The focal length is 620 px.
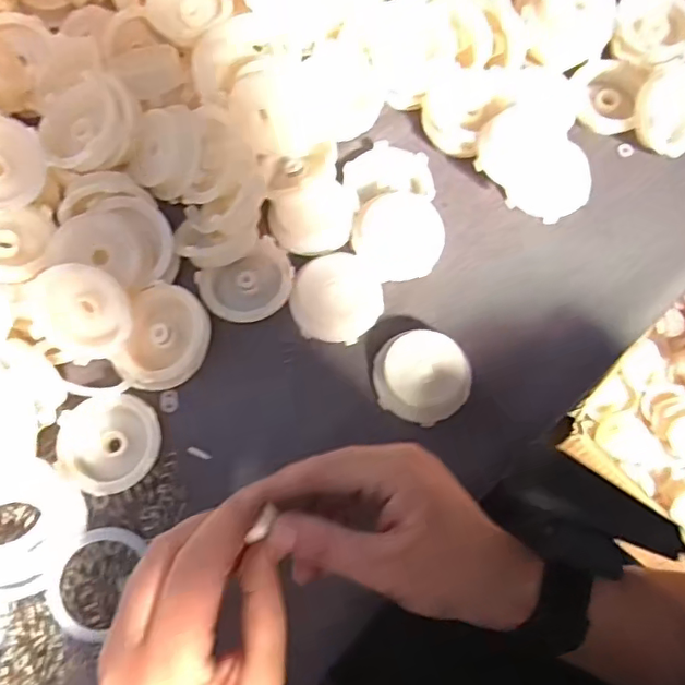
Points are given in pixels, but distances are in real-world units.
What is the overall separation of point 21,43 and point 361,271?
271 mm

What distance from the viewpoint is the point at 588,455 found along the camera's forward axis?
64.2 centimetres

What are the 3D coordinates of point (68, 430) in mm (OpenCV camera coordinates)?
(-150, 48, 337)

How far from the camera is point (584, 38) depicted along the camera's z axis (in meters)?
0.398

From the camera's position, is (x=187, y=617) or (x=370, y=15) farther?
(x=370, y=15)

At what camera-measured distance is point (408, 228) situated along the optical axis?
1.244 ft

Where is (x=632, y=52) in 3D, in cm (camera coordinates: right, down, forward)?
(19.2, -19.2, 40.8)

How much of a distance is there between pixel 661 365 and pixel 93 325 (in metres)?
0.706

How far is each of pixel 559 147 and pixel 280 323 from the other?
20.3 centimetres

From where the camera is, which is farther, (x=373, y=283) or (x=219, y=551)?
(x=373, y=283)

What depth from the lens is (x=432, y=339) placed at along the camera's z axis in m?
0.354

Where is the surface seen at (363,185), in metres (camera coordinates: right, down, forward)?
(0.013, -0.099, 0.388)

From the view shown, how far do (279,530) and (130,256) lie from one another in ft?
0.596

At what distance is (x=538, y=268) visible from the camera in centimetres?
38.2

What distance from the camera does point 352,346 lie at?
366mm

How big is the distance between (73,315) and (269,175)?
0.467 feet

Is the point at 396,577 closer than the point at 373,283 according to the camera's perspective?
Yes

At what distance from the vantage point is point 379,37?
1.317ft

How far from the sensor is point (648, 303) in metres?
0.380

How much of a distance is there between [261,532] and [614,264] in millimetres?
272

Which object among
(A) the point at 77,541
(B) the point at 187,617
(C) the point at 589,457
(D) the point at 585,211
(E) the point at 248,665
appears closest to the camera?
(B) the point at 187,617

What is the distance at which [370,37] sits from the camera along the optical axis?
1.314 ft

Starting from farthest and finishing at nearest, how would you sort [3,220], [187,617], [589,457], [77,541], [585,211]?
[589,457] → [585,211] → [3,220] → [77,541] → [187,617]
